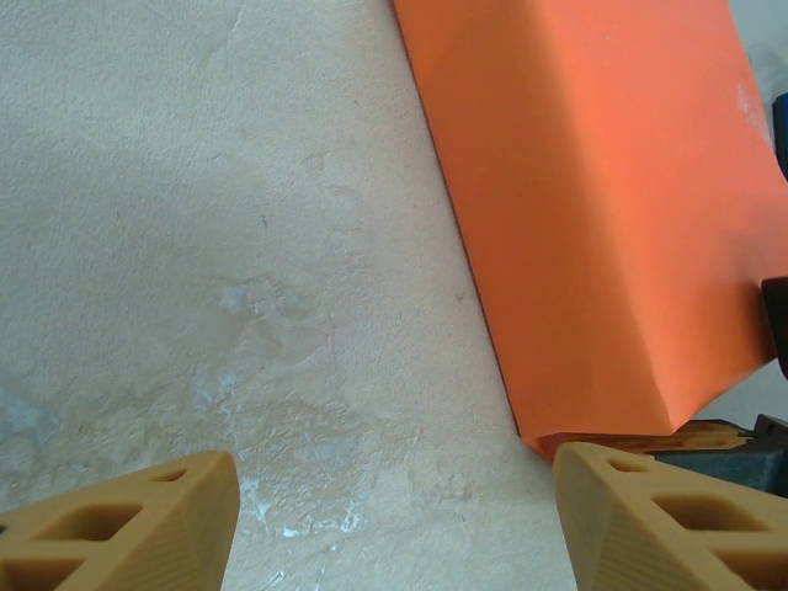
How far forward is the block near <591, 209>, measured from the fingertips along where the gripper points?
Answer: Looks like 8.4 centimetres.
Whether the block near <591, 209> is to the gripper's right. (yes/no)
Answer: yes
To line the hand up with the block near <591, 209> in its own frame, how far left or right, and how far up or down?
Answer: Move 6.5 centimetres right and 2.7 centimetres up.
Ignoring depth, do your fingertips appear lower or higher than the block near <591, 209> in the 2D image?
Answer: In the 2D image, the fingertips appear lower than the block near <591, 209>.
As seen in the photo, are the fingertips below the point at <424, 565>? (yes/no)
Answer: No.
